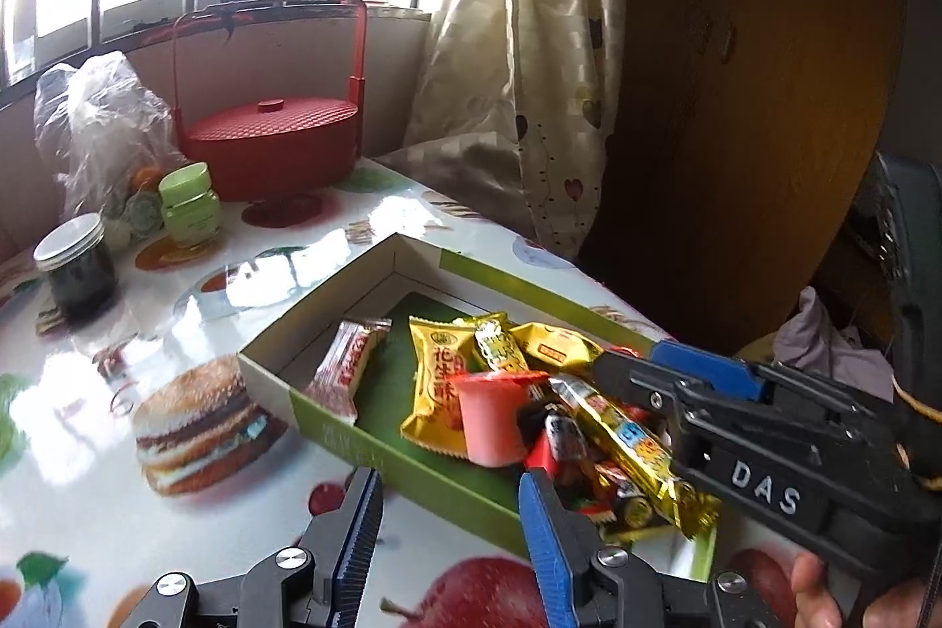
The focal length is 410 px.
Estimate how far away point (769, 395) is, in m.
0.142
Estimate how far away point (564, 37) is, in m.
0.481
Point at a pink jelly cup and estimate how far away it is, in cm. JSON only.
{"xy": [493, 417], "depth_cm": 18.1}
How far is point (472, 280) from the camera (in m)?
0.268
